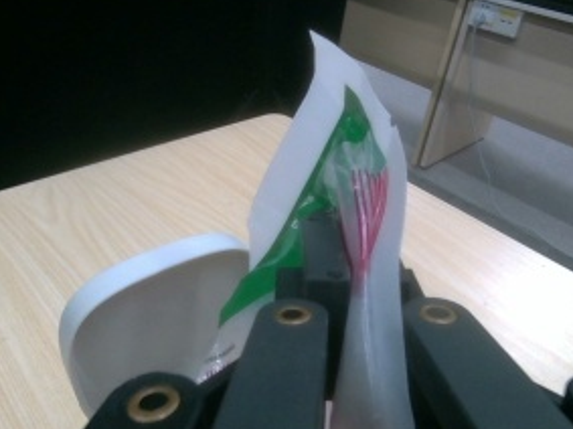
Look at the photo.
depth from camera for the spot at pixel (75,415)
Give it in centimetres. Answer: About 28.0 cm
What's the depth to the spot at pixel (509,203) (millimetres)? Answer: About 1756 mm
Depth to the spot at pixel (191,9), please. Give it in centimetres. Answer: About 100.8 cm
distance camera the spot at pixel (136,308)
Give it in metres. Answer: About 0.141 m
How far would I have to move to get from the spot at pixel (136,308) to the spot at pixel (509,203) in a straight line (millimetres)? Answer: About 1875 mm
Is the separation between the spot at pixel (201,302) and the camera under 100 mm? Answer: No
